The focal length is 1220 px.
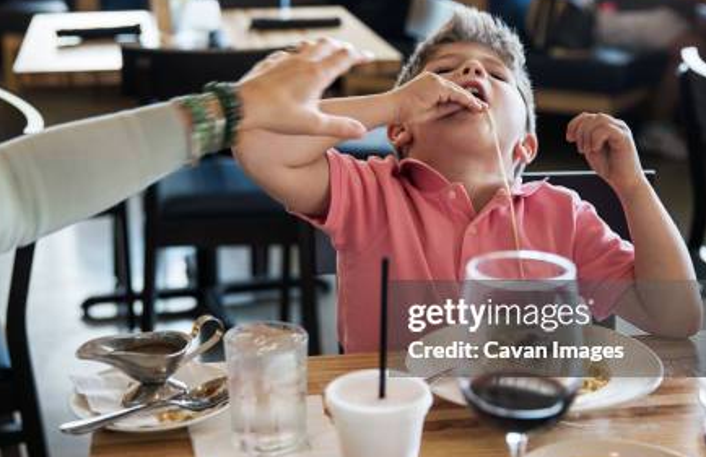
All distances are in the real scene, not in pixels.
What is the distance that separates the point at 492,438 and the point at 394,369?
189 mm

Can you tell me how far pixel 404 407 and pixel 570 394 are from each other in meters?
0.16

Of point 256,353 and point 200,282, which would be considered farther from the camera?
point 200,282

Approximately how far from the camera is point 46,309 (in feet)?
12.5

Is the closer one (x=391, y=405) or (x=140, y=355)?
(x=391, y=405)

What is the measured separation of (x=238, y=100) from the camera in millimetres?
1325

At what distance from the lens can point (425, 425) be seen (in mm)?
1268

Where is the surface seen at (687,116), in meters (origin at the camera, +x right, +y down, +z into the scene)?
(0.78, -0.26, 2.88)

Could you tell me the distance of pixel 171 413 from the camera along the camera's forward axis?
128 centimetres

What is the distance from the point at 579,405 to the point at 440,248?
1.53 feet

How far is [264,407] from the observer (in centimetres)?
122

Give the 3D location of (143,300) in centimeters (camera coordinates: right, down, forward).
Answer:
(-52, 18, 300)

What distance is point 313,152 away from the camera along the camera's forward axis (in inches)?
64.8

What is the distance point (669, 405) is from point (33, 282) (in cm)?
309

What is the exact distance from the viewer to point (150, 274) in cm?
297

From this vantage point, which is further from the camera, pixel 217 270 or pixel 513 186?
pixel 217 270

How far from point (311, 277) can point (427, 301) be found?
2.81 feet

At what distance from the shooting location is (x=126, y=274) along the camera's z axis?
329cm

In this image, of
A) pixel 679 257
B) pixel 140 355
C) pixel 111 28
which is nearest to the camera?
pixel 140 355

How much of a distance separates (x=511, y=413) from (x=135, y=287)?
3145 mm

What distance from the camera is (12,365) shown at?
7.14 ft

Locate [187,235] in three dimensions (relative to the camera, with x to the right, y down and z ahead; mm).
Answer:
(-401, 16, 2942)

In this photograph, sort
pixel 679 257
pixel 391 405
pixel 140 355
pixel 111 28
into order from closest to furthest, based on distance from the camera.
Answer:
1. pixel 391 405
2. pixel 140 355
3. pixel 679 257
4. pixel 111 28
